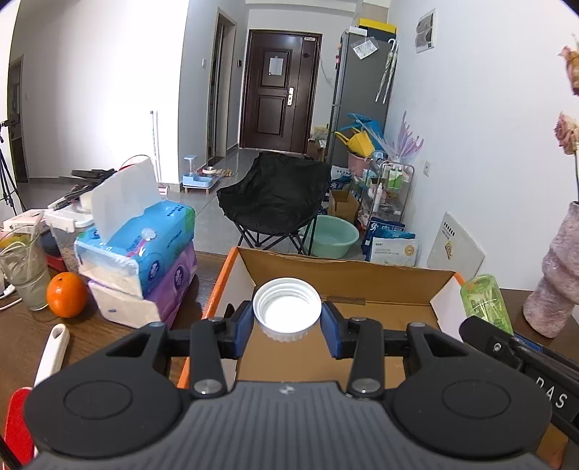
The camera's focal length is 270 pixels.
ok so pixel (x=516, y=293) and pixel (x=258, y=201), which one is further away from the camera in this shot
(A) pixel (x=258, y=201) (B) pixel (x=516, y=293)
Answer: (A) pixel (x=258, y=201)
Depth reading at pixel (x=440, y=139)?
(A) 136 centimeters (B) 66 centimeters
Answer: (A) 136 centimeters
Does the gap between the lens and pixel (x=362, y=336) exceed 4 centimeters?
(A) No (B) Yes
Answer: (B) Yes
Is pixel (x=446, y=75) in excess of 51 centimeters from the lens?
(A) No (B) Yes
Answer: (B) Yes
